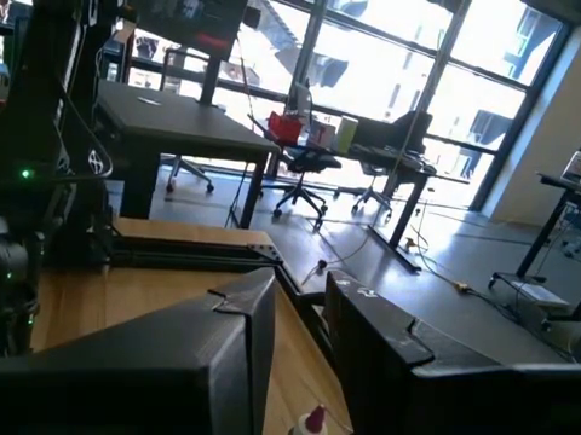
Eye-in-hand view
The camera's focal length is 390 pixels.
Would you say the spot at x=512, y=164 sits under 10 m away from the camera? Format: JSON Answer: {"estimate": true}
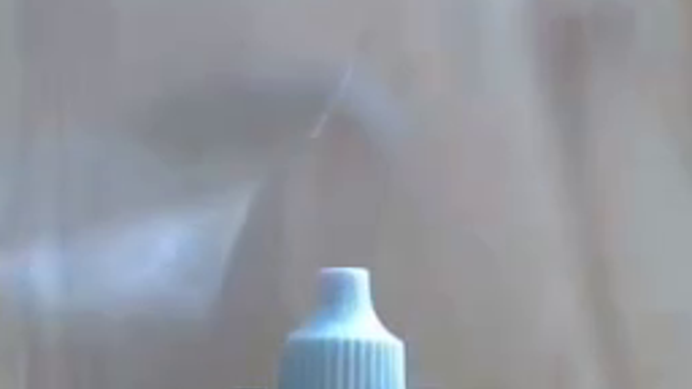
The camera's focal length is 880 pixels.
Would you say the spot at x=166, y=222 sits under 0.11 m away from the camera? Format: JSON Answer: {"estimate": false}
